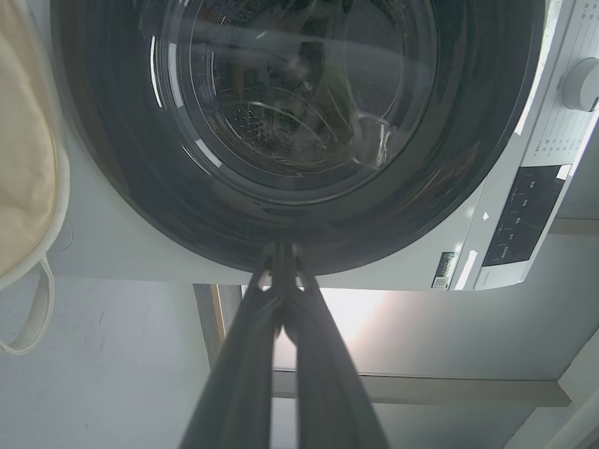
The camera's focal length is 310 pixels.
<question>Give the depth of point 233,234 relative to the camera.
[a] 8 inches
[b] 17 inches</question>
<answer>[b]</answer>
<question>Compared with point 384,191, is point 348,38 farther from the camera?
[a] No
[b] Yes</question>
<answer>[a]</answer>
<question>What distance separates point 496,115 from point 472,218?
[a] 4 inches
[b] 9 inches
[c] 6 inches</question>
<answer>[c]</answer>
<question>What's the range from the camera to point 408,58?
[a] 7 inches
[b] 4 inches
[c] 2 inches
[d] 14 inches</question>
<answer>[d]</answer>
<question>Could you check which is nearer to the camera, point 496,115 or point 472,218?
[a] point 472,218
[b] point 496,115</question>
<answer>[b]</answer>
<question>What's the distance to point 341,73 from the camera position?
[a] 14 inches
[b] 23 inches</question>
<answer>[a]</answer>
